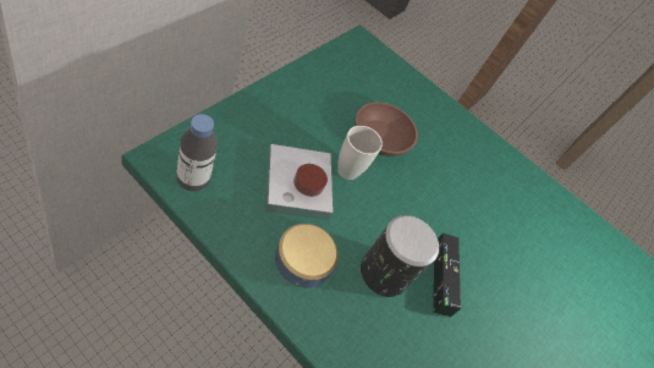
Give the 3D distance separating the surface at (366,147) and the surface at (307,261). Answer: 228 millimetres
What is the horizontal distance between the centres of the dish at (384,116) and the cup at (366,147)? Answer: 107 millimetres
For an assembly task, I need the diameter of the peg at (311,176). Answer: 49 millimetres
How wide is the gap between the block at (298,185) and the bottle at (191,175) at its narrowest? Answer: 87 millimetres
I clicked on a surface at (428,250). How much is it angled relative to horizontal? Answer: 1 deg
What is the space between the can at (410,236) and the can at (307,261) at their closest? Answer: 42 millimetres
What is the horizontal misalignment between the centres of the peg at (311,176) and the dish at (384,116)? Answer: 193 millimetres
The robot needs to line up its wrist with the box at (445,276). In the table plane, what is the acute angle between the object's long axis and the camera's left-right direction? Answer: 82 deg
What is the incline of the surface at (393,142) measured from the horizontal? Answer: 0 deg
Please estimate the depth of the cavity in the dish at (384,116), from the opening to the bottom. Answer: 28 millimetres
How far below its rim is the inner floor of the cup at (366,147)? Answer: 80 millimetres
